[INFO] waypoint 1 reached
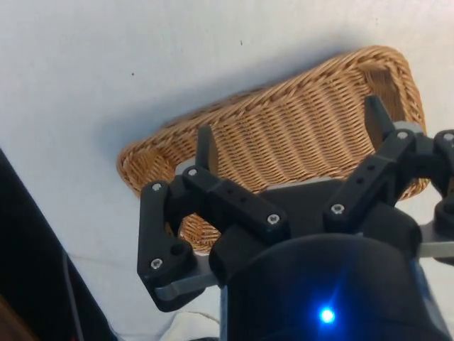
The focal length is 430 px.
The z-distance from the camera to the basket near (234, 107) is 39.6 cm.
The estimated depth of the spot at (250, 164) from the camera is 50.8 cm.
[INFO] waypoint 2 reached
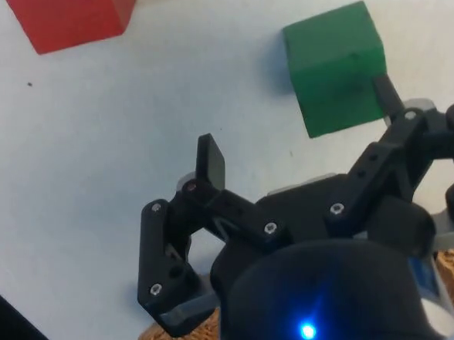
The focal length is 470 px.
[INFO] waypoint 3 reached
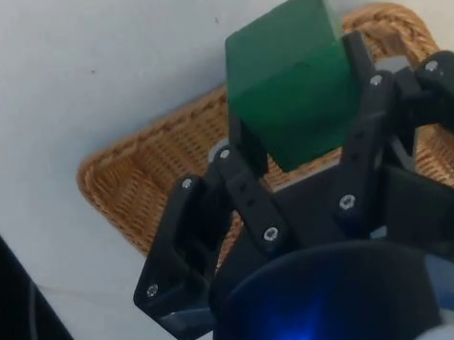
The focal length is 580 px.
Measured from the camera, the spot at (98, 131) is 52.0 cm away.
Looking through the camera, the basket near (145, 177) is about 53.2 cm away.
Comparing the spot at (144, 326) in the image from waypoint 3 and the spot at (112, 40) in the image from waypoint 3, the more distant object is the spot at (144, 326) in the image from waypoint 3.
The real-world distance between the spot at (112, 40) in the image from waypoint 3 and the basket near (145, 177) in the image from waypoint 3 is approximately 13.1 cm.
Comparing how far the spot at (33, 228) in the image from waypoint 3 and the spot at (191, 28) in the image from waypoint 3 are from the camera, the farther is the spot at (33, 228) in the image from waypoint 3.
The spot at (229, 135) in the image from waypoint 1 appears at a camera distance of 47.7 cm.
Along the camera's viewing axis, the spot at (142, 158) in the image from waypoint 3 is 52.0 cm out.
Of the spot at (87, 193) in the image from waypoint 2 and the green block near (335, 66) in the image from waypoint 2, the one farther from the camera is the spot at (87, 193) in the image from waypoint 2.
